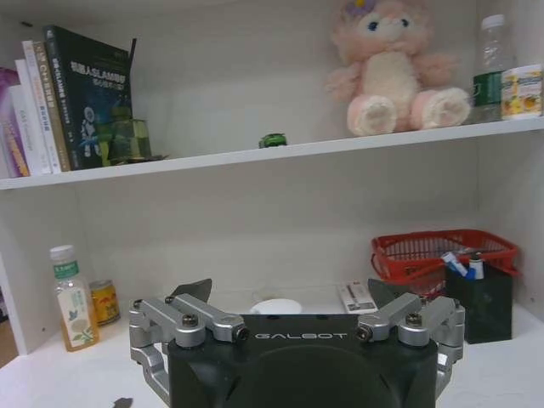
**Question:** what is distance of the spot at pixel x=134, y=141 to the camera
Answer in a sentence.
**Answer:** Measured from the camera, the spot at pixel x=134, y=141 is 26.5 inches away.

**Question:** how far away is the spot at pixel x=522, y=232 from the camera in this shot
Answer in a sentence.
**Answer:** The spot at pixel x=522, y=232 appears at a camera distance of 23.9 inches.

**Question:** I'd like the distance from the camera to the spot at pixel x=463, y=69. Answer in a sentence.
**Answer:** From the look of it, the spot at pixel x=463, y=69 is 27.5 inches from the camera.

**Question:** At what distance from the camera does the spot at pixel x=404, y=243 appear? Answer in a sentence.
**Answer:** The camera's distance to the spot at pixel x=404, y=243 comes out to 30.7 inches.

